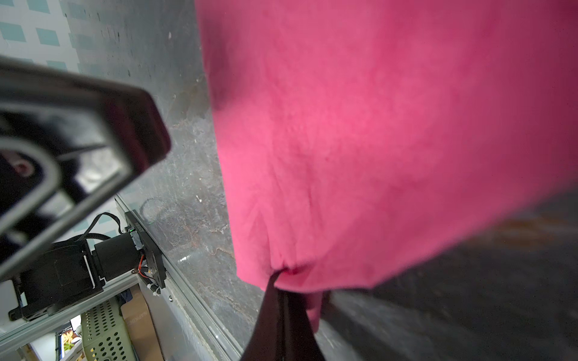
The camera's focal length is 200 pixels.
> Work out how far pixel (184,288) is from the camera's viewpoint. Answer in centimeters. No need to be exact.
26 centimeters
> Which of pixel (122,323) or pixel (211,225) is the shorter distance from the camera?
pixel (211,225)
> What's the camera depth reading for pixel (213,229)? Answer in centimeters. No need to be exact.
15 centimeters
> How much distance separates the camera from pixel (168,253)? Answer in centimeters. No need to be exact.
27 centimeters
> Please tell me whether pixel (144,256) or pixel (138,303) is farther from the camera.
pixel (138,303)
